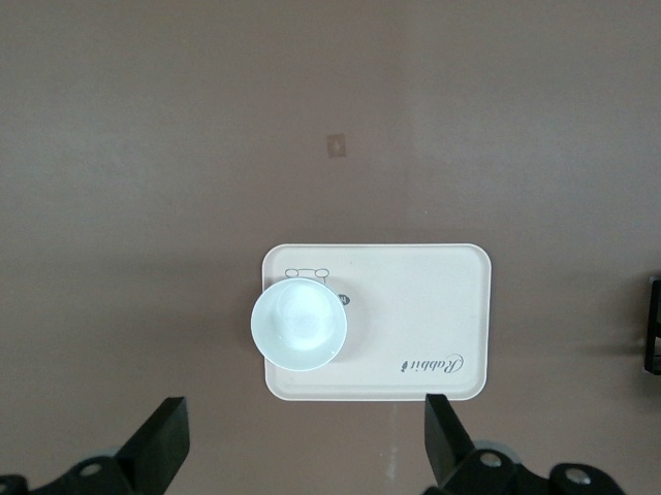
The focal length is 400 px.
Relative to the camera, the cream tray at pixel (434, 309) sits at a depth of 54.7 cm.
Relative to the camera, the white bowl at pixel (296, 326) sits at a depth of 53.6 cm.
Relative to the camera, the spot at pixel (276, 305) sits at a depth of 53.0 cm.
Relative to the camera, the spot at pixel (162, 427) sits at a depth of 12.7 cm.
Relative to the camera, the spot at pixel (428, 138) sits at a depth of 52.2 cm.
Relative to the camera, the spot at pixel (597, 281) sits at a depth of 54.0 cm.
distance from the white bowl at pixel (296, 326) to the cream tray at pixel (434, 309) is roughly 18.8 cm
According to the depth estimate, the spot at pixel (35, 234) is 54.6 cm from the camera.
